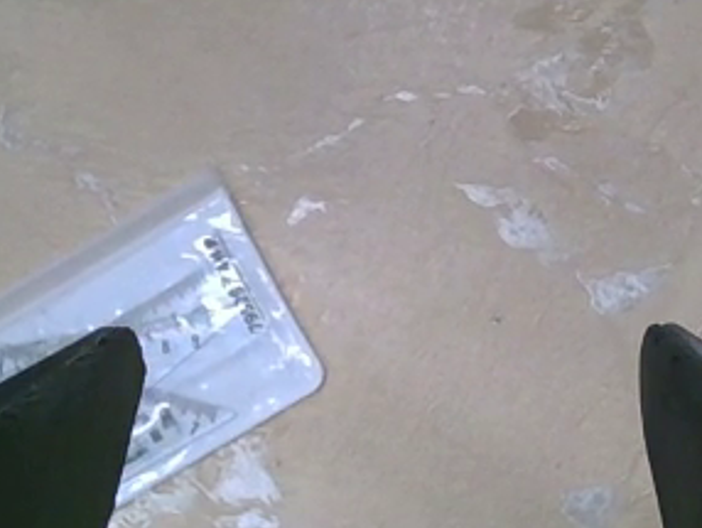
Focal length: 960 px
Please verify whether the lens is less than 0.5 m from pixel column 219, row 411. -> Yes.
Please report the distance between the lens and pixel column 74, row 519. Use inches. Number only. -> 5.0
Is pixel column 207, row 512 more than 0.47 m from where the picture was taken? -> No.
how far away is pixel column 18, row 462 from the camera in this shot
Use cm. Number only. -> 10.8
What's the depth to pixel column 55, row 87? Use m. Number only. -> 0.342
